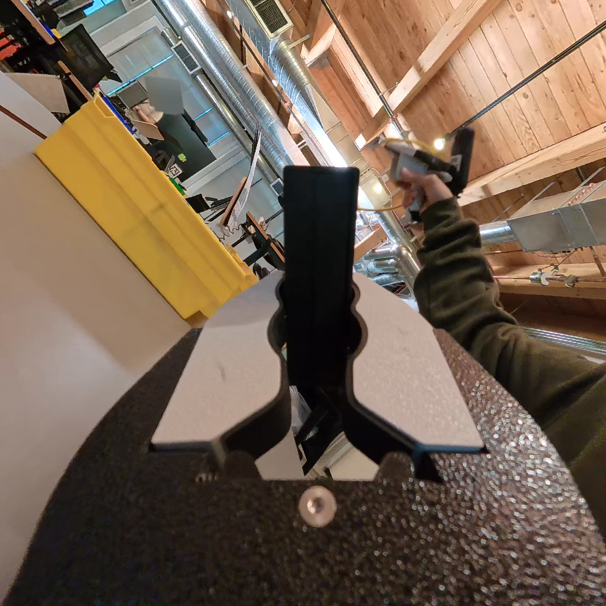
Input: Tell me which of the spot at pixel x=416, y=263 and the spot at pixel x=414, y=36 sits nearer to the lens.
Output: spot at pixel x=414, y=36
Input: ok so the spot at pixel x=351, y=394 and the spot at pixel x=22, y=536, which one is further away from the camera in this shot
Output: spot at pixel x=22, y=536
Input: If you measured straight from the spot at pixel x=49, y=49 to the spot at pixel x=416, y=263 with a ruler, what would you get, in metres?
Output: 4.30
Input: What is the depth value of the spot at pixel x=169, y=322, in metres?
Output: 0.37
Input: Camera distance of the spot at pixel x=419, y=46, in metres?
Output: 2.81
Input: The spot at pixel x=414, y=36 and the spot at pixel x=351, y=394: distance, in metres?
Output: 3.88
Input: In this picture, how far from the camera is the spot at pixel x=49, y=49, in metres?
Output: 2.87
